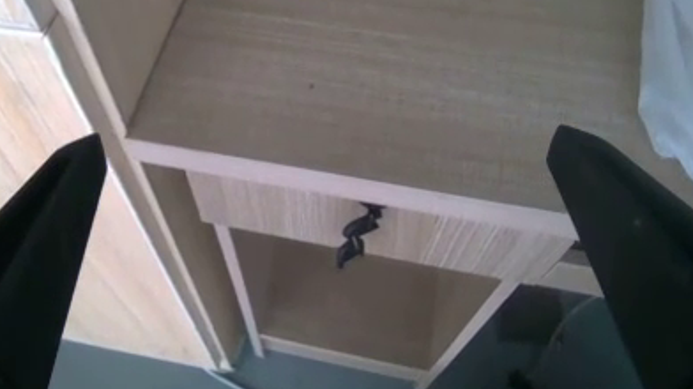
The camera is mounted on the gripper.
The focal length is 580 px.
what's the real distance the spot at pixel column 99, row 32 to the counter at column 412, row 6
Looks like 9.6 inches.

The spot at pixel column 350, row 340 or the counter at column 412, row 6, which one's closer?
The counter at column 412, row 6.

How far from the camera would you say the spot at pixel column 62, row 22 is?
Roughly 11.4 inches.

How far does the camera sit from the spot at pixel column 297, row 207?
It's 17.7 inches away.

How far is the spot at pixel column 442, row 248 beyond the spot at pixel column 99, row 32 as seen from the camera?
6.3 inches more distance.

What's the camera depth reading for the spot at pixel column 423, row 253?
19.6 inches.

Judging from the image, how far is the spot at pixel column 350, row 340 from the spot at pixel column 423, row 253?
18.5 inches

